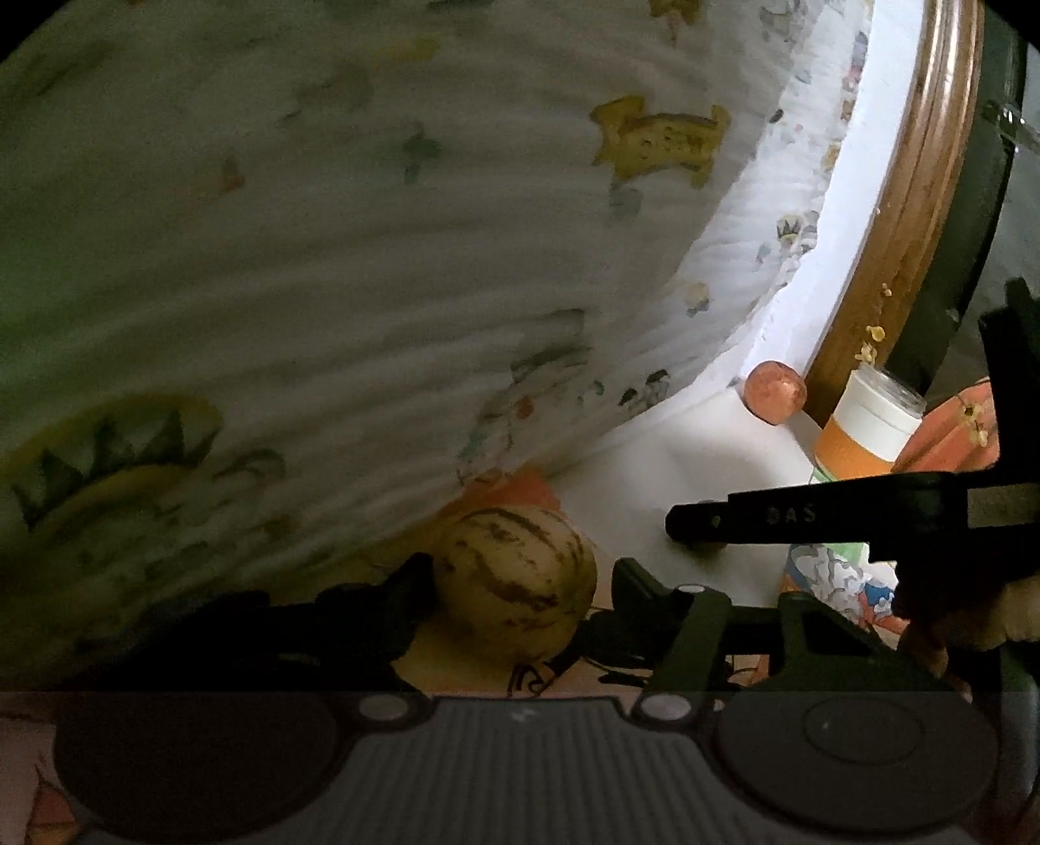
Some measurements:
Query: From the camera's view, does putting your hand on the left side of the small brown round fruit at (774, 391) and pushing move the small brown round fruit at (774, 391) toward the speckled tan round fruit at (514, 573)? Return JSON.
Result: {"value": "no"}
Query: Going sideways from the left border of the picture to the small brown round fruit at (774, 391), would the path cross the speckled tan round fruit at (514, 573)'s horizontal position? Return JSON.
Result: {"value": "yes"}
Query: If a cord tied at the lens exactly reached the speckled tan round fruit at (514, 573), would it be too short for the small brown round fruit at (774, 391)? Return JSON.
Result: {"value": "yes"}
